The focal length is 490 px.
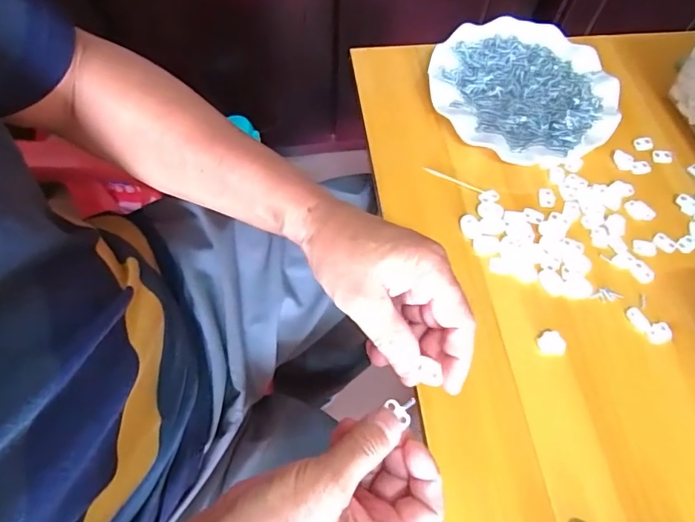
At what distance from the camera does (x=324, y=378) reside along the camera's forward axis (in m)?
0.649

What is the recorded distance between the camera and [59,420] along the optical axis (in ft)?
0.847

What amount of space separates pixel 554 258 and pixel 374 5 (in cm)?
49.4

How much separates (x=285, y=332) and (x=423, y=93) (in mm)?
282

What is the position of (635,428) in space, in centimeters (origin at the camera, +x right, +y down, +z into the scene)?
(21.2, 12.3, 36.7)

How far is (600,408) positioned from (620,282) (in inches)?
4.18

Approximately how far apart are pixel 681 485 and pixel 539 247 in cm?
19.5

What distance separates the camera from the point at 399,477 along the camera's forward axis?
313 mm

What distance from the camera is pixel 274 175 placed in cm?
32.4

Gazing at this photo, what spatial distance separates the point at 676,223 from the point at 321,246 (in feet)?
1.112

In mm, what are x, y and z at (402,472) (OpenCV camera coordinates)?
(35, 133, 314)

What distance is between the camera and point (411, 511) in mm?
289

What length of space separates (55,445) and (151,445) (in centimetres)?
7.6

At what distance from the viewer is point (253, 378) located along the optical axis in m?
0.477

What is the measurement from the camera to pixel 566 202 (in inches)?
17.48

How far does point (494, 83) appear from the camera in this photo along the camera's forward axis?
1.602ft

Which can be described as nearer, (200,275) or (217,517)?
(217,517)

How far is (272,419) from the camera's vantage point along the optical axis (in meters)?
0.469

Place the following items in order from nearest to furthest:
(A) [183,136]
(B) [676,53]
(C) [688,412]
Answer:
1. (A) [183,136]
2. (C) [688,412]
3. (B) [676,53]

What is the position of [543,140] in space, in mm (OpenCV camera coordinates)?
(184, -114, 454)

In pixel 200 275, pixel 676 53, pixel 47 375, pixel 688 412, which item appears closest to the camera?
pixel 47 375

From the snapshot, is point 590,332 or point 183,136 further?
point 590,332

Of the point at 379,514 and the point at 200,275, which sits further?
the point at 200,275
